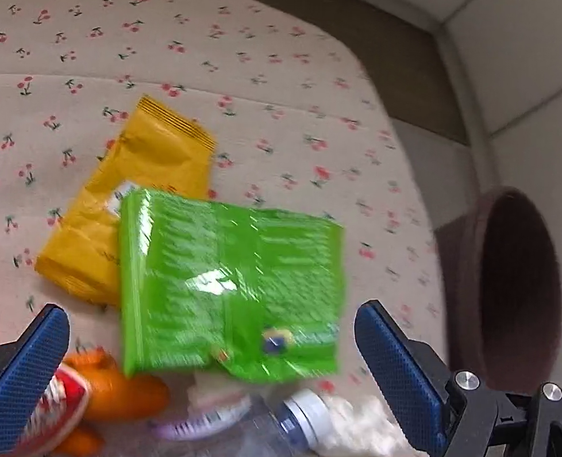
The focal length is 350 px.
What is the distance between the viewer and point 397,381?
0.289 feet

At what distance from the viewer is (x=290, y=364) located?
0.19 meters

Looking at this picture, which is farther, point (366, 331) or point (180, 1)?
point (180, 1)

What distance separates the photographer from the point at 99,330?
177 millimetres

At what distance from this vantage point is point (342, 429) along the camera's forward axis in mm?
180

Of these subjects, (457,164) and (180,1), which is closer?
(180,1)

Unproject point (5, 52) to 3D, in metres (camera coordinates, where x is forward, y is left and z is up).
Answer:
(0.183, 0.203, 0.135)

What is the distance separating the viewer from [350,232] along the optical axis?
263 millimetres

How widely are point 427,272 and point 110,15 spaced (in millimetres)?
346

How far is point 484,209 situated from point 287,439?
274 mm

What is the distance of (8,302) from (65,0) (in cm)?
24.8

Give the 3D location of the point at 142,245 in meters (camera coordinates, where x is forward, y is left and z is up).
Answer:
(0.162, 0.067, -0.009)

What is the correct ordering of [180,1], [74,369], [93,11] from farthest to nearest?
1. [180,1]
2. [93,11]
3. [74,369]

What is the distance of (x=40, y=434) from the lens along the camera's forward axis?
106 millimetres

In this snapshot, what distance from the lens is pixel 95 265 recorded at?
0.560 ft

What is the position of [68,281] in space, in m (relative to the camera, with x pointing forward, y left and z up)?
(0.166, 0.114, -0.031)

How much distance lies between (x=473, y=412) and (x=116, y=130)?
0.23 metres

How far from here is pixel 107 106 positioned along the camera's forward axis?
8.20 inches

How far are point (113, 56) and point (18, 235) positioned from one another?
0.15 meters

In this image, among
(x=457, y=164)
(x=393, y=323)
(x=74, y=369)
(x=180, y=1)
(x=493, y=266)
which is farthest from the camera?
(x=457, y=164)

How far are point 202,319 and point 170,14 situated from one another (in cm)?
24.4

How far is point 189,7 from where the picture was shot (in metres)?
0.26

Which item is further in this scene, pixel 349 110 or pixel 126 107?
pixel 349 110
